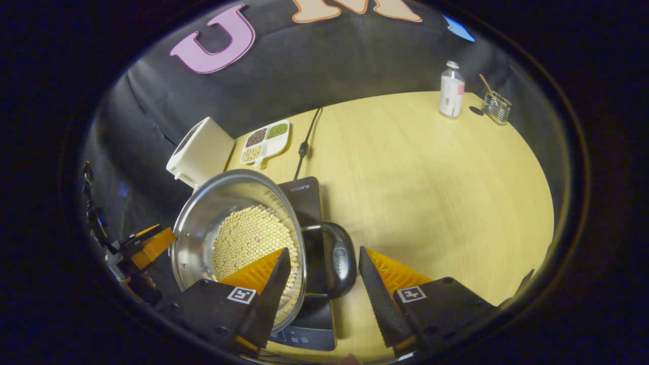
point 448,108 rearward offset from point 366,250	0.135m
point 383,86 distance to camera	0.381m
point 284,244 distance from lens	0.193m
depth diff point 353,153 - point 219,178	0.107m
